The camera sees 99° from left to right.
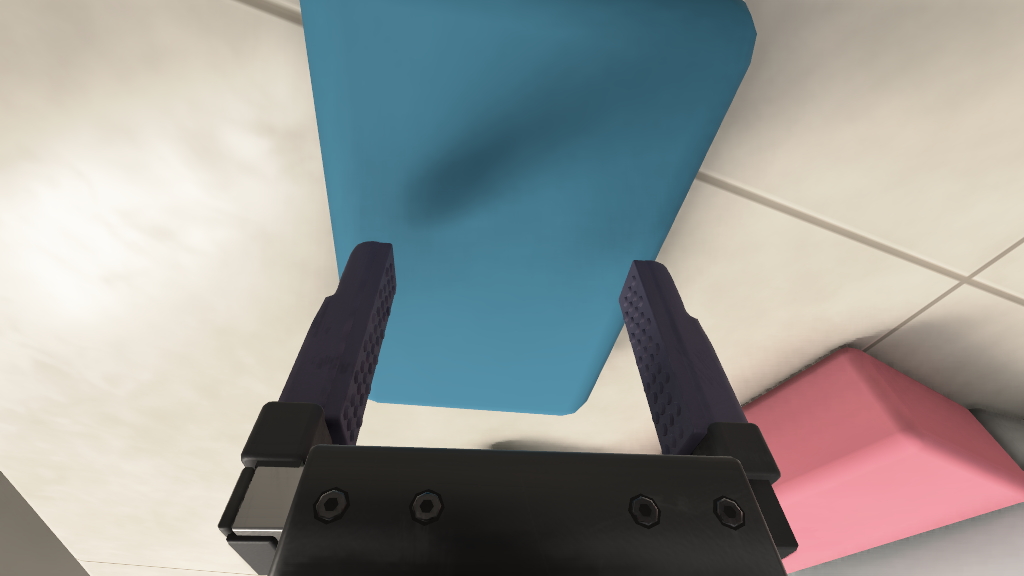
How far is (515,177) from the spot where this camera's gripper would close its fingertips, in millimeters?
29

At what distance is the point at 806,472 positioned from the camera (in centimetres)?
23.0

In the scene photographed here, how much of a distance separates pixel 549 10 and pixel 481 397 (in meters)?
0.160

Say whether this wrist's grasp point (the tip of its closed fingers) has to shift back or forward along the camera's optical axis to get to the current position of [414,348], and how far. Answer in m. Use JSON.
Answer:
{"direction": "forward", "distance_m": 0.053}

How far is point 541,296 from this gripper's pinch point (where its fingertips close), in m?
0.036

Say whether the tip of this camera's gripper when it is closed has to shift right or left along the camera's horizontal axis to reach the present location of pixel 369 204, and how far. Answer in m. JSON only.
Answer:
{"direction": "left", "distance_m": 0.045}

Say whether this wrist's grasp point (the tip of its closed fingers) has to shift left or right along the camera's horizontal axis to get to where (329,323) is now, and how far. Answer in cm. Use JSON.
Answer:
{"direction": "left", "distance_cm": 4.0}

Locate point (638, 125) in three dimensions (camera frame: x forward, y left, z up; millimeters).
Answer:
(121, -35, 45)

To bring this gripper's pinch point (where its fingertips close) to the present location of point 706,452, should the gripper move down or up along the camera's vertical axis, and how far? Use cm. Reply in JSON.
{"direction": "down", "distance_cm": 3.8}

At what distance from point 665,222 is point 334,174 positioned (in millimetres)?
106

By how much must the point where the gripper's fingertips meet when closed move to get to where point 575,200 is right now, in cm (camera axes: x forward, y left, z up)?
(0.6, -2.0, 2.3)

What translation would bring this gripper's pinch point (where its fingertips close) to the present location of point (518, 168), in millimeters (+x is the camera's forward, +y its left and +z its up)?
(-1, -2, 31)

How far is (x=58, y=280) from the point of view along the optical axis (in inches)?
7.89

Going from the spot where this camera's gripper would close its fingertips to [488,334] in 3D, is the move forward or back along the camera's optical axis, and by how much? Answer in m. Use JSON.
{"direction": "forward", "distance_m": 0.048}

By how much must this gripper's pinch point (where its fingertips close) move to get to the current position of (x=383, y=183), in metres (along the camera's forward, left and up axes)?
(0.001, 0.039, 0.027)

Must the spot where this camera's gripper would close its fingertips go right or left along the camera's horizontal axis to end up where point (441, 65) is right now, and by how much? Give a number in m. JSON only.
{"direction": "left", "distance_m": 0.018}

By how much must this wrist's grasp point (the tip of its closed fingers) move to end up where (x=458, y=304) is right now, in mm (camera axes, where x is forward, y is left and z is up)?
(36, 21, -11)

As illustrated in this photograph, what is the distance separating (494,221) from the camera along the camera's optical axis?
0.141 metres

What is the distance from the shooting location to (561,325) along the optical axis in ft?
0.575
